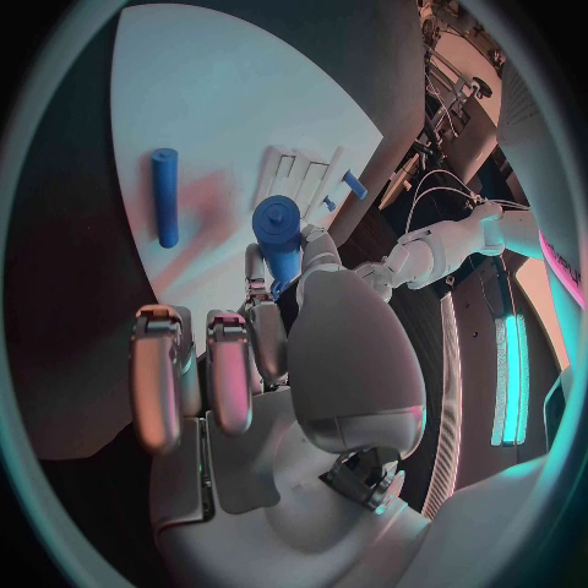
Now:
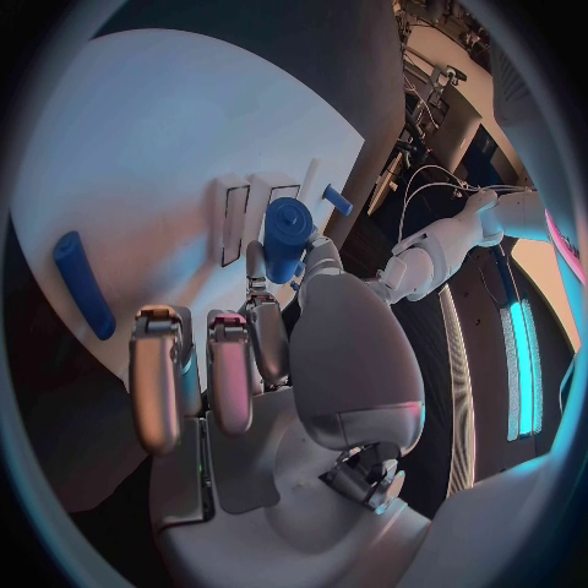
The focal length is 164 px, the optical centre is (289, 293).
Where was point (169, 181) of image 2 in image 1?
[242, 138]
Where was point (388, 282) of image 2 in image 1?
[391, 266]
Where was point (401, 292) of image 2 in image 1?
[402, 277]
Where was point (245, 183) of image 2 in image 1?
[292, 153]
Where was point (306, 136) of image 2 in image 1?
[337, 127]
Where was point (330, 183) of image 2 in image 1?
[349, 168]
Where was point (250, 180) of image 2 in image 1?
[295, 152]
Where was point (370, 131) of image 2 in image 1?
[389, 130]
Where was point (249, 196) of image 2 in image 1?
[293, 165]
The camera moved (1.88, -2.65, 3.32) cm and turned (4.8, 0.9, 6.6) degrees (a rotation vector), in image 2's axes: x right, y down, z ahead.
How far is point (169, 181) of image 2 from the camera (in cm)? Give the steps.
Same point in image 1: (242, 138)
Lens distortion: too large to triangulate
Estimated depth: about 6.3 cm
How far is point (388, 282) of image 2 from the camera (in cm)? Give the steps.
Same point in image 1: (391, 266)
Lens distortion: too large to triangulate
Estimated depth: about 28.4 cm
